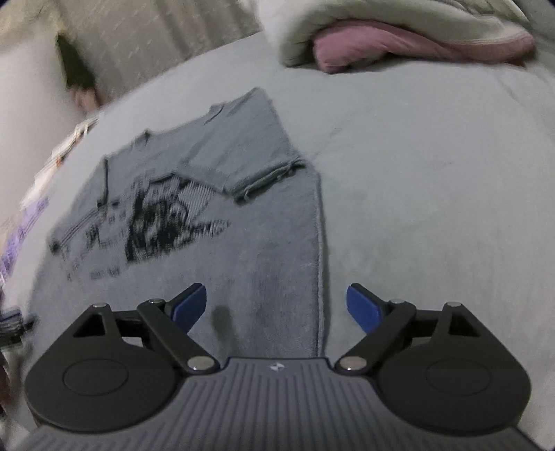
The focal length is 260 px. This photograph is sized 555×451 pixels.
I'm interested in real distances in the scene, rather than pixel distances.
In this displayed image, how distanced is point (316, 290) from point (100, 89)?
2744mm

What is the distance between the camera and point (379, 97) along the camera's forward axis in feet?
0.913

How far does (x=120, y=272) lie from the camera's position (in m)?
0.218

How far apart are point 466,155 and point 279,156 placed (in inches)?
6.90

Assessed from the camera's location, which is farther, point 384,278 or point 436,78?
point 436,78

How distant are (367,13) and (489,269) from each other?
40.6 cm

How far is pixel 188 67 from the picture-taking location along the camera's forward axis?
0.906m

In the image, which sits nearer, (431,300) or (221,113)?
(431,300)

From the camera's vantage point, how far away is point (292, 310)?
0.148 metres

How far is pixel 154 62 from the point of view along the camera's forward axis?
1807mm

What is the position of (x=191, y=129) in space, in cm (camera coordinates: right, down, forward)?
(-13.8, -15.6, 37.2)

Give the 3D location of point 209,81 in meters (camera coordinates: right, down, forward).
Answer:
(-0.182, -0.384, 0.583)

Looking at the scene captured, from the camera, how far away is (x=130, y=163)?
378 millimetres

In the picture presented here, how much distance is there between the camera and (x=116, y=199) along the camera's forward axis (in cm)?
31.4

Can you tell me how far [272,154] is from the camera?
244mm

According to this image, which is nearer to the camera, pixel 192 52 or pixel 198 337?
pixel 198 337

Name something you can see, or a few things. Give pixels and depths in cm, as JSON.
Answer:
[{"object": "pink cover", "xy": [398, 41], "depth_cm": 30.5}]

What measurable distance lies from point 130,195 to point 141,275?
0.153m
